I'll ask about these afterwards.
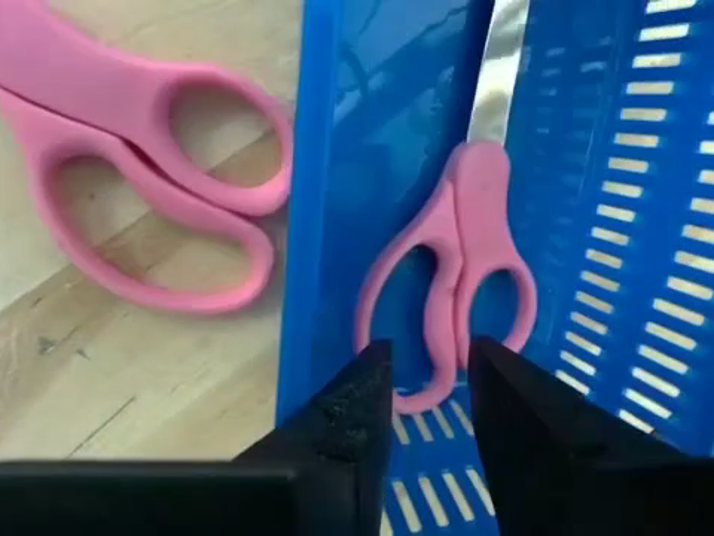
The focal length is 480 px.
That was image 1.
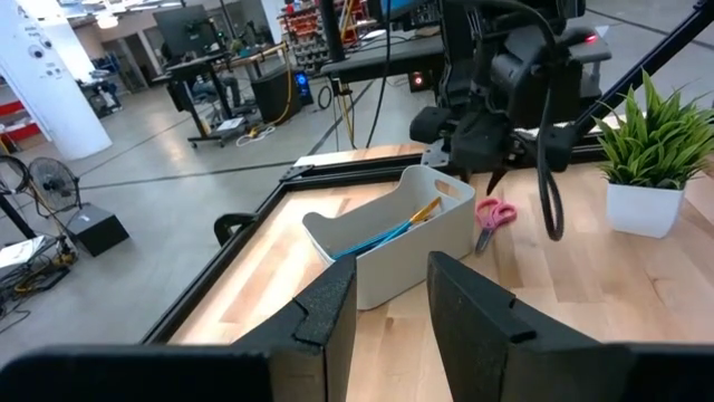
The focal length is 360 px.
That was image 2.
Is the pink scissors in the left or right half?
right
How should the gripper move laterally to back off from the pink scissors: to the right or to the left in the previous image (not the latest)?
right
